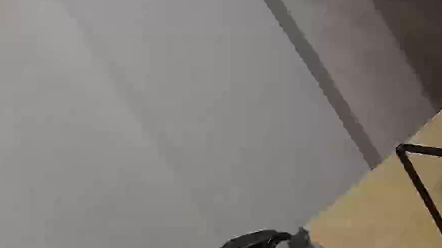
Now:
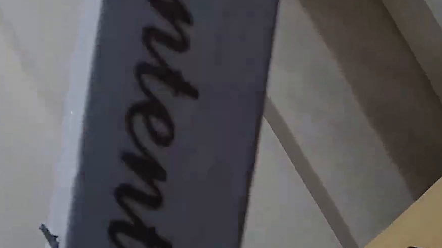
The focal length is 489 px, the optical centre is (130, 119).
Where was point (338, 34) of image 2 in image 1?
out of view
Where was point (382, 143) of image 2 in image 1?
[413, 75]
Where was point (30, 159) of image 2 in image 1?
[80, 101]
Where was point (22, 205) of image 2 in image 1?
[74, 144]
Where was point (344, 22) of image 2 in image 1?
out of view
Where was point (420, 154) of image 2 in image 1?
out of view
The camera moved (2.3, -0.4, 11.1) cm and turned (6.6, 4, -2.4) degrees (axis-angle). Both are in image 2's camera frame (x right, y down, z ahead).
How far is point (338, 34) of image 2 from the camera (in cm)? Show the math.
Match in image 1: out of view, so can't triangulate
Depth ≈ 175.7 cm
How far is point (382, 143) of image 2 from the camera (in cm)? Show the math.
Match in image 1: (413, 75)
Lens distortion: too large to triangulate
Depth ≈ 174.7 cm
